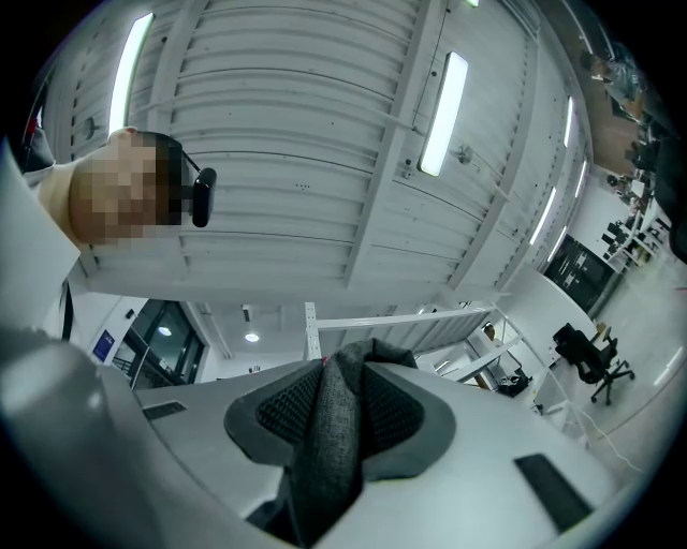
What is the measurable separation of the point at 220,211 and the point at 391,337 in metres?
1.841

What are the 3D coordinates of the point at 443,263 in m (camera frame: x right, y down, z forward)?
(1.637, -0.289, 2.428)

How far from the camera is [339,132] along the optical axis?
1.113 m

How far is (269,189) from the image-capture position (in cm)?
126.6

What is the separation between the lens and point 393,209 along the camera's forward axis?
167.8 centimetres

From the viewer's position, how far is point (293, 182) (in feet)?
4.233

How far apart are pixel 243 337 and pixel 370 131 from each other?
24.321ft

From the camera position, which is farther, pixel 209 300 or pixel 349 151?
pixel 209 300

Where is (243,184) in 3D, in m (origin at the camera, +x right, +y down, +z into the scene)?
(-0.893, -0.845, 1.173)

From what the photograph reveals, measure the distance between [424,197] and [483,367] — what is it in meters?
1.812

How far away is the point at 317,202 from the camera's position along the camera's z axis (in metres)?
1.453

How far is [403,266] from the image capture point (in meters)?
2.233

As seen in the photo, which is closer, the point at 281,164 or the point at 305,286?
the point at 281,164

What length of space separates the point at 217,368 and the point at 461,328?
8880mm

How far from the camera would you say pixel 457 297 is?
294.9cm

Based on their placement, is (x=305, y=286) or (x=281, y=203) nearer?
(x=281, y=203)

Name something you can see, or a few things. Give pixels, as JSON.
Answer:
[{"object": "grey woven strap", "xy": [333, 429]}]

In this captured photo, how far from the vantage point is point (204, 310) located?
4550 millimetres
